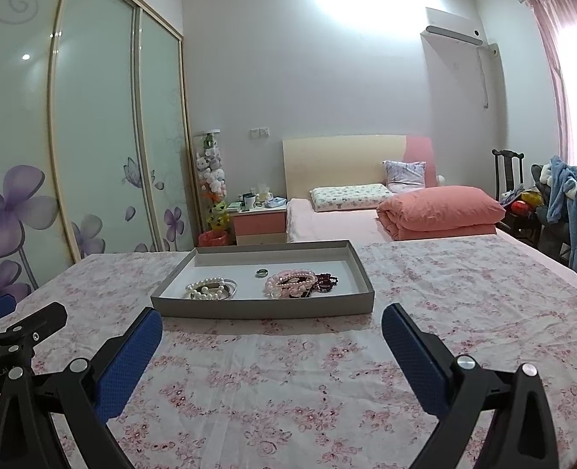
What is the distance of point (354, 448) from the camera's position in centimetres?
16.2

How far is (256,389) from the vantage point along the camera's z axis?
0.779ft

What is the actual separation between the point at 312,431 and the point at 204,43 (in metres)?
2.879

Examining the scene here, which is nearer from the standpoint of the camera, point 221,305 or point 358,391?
point 358,391

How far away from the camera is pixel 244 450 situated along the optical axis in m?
0.167

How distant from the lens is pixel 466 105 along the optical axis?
2.151 meters

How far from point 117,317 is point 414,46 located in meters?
3.082

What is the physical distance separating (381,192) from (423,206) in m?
0.809

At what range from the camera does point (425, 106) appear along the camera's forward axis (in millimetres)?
2192

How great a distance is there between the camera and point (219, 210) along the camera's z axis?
2285 millimetres

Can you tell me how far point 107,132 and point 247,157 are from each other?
139.4 cm

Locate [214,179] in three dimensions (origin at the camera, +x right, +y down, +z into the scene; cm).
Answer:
(-64.8, -48.6, 223.6)

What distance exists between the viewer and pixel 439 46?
196.0 centimetres

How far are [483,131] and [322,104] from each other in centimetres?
189.5

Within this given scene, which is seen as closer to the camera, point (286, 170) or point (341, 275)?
point (341, 275)

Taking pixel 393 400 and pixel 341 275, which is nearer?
pixel 393 400

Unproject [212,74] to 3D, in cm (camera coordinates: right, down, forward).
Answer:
(-71.0, -153.9, 212.9)

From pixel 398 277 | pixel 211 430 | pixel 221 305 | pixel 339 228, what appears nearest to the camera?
pixel 211 430

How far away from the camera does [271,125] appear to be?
2.295m

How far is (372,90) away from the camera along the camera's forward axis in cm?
217.0

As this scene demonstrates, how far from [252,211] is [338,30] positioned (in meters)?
1.964

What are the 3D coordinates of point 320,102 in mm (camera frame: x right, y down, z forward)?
(304, -1210, 2225)

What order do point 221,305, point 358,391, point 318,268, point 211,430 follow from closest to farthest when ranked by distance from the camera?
point 211,430
point 358,391
point 221,305
point 318,268
